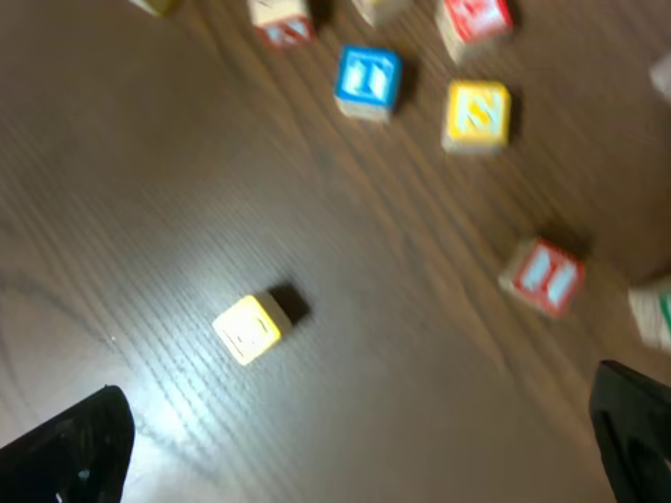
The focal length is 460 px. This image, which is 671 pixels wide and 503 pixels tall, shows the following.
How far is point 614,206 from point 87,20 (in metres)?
0.356

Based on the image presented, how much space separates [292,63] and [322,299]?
0.150 metres

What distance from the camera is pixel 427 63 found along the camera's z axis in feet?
0.901

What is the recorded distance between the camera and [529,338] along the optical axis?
267 mm

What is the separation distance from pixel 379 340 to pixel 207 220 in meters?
0.133

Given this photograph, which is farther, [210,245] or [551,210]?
[210,245]

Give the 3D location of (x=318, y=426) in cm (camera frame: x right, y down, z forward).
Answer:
(-1.1, 11.0, 28.4)

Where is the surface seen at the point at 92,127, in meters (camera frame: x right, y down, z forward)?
(-0.161, -0.082, 0.303)

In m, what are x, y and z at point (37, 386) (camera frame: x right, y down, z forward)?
(-0.201, 0.091, 0.309)

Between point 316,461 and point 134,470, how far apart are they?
12.2cm

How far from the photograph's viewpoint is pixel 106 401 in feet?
0.294

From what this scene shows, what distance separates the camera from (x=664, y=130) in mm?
257

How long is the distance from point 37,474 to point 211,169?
241mm

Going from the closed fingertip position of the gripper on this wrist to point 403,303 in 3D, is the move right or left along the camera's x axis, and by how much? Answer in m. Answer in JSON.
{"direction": "right", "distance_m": 0.040}

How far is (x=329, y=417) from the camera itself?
0.928 feet

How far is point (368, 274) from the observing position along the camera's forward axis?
0.917ft

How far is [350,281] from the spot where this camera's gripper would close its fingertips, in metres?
0.187

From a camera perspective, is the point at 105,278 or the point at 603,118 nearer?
the point at 603,118

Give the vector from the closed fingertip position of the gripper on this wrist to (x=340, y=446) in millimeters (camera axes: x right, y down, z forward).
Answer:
(1, 87, 187)

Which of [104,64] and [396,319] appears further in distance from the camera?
[104,64]

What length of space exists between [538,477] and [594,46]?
0.847 ft

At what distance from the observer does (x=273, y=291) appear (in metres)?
0.287

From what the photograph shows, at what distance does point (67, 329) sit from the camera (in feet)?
1.003

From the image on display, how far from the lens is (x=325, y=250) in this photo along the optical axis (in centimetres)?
28.3

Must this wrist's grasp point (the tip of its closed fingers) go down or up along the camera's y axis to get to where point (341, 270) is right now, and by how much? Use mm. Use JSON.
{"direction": "up", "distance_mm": 23}
